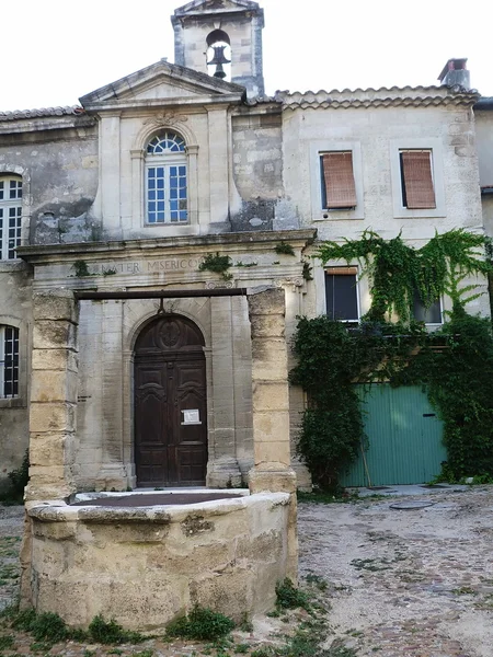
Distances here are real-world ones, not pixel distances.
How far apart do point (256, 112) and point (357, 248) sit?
352 centimetres

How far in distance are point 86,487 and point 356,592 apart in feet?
25.1

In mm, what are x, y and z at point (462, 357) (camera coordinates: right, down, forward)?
(4202, 564, 13359)

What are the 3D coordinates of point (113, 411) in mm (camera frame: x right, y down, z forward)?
(-2584, 1605, 13352)

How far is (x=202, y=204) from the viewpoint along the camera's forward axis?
14.1m

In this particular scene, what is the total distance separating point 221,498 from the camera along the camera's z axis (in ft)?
20.4

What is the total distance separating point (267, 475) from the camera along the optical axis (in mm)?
6426

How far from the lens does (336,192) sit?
1413cm

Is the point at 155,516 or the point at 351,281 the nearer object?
the point at 155,516

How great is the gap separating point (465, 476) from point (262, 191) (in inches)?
272

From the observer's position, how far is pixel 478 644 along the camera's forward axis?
5.17m

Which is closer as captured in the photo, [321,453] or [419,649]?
[419,649]

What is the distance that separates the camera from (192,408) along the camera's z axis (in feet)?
44.5

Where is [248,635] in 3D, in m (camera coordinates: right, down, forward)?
(0.01, 2.40, 5.36)

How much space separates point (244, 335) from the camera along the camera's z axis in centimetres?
1338

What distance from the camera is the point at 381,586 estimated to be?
269 inches

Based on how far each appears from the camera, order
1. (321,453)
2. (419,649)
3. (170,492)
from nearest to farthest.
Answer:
(419,649), (170,492), (321,453)

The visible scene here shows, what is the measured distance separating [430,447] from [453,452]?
46 cm

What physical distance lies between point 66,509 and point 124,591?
2.67ft

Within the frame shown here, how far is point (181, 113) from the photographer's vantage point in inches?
565

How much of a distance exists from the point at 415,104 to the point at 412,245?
297cm

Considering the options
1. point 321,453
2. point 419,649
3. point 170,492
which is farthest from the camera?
point 321,453
